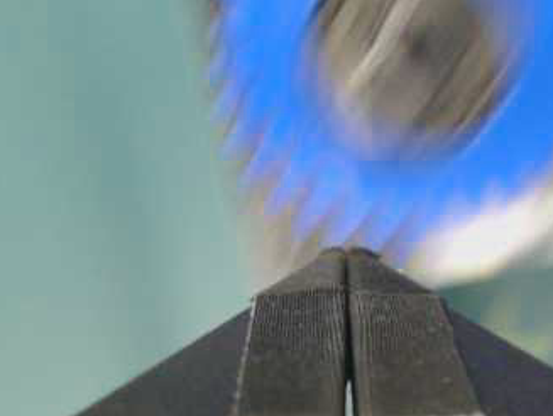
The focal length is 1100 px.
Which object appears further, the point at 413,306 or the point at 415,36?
the point at 415,36

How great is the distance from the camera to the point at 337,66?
0.190 metres

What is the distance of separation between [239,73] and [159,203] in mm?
78

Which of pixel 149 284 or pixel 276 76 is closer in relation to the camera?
pixel 276 76

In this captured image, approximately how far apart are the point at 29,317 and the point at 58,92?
0.059 m

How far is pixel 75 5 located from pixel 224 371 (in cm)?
16.6

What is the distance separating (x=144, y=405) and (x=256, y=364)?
1.4cm

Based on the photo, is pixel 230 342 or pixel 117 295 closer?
pixel 230 342

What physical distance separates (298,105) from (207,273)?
0.280 feet

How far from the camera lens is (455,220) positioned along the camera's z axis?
195 mm

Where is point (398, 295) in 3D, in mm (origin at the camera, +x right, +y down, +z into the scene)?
(14, 10, 129)

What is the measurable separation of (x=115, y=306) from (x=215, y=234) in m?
0.033

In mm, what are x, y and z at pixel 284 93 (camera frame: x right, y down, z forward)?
(2, -20, 193)

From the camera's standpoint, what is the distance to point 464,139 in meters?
0.190

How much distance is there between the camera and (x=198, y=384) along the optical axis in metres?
0.102

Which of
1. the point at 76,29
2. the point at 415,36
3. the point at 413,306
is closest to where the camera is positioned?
the point at 413,306

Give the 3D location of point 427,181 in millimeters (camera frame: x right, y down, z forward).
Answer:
(27, -5, 193)

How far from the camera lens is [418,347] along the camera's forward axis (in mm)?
111

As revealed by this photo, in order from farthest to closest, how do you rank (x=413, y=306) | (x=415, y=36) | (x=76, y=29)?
(x=76, y=29) > (x=415, y=36) > (x=413, y=306)

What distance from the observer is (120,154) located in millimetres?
263

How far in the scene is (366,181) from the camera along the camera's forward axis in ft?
0.641

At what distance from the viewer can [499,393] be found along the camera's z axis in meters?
0.098

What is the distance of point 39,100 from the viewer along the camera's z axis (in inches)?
10.33
